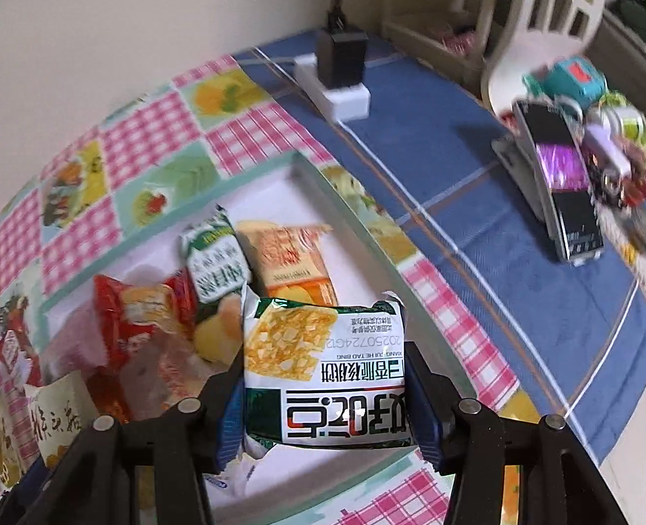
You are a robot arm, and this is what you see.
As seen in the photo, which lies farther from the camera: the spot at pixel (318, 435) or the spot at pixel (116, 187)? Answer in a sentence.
When the spot at pixel (318, 435) and the spot at pixel (116, 187) are compared by camera distance, the farther is the spot at pixel (116, 187).
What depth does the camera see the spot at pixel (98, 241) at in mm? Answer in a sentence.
The z-distance from the camera to the spot at pixel (98, 241) is 255 mm.
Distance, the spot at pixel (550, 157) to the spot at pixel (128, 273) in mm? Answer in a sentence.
The 3D distance between the spot at pixel (550, 157) and the spot at pixel (128, 273) comes to 404 mm.
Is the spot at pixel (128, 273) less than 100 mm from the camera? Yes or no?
No.
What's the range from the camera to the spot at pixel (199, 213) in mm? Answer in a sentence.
From the look of it, the spot at pixel (199, 213) is 241 mm from the camera.
